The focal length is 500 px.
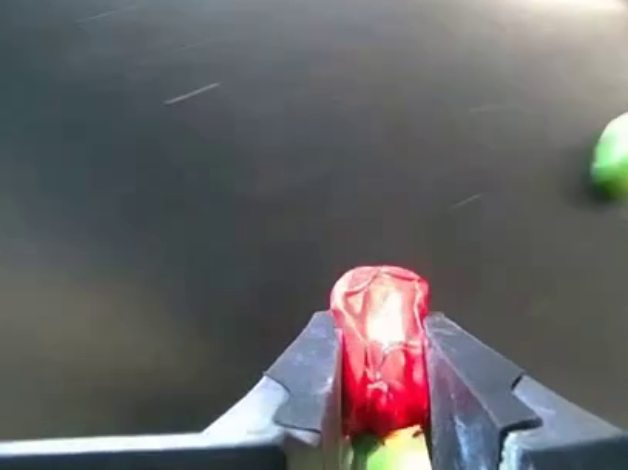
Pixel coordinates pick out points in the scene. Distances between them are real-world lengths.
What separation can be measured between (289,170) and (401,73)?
0.219 feet

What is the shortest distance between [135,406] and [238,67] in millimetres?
134

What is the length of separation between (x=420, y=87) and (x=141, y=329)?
14.8 centimetres

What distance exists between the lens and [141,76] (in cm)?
19.8

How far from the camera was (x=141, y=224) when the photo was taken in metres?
0.19

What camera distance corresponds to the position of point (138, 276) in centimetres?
18.2

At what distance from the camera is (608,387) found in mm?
196

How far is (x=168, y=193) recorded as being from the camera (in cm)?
19.0

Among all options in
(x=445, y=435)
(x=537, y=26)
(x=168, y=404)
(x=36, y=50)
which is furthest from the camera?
(x=537, y=26)

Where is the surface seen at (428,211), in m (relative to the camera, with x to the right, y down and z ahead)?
(0.047, -0.009, 0.202)

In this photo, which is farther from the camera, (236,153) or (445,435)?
(236,153)

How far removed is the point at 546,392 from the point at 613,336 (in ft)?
0.54

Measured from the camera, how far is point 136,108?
0.20m

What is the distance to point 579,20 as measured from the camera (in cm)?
23.4

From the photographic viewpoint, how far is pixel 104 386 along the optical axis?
0.17 m

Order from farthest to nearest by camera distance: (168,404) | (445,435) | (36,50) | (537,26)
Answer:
(537,26), (36,50), (168,404), (445,435)

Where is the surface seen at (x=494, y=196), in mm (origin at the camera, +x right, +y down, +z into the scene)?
(77, -16, 208)

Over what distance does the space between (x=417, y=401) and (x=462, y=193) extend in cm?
13.1

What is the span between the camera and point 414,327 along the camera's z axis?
0.330 ft

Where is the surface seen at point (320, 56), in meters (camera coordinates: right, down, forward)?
(0.003, -0.075, 0.211)

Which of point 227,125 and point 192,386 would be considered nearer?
point 192,386

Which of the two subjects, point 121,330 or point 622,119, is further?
point 622,119

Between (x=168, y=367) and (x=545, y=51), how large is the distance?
21.2 cm
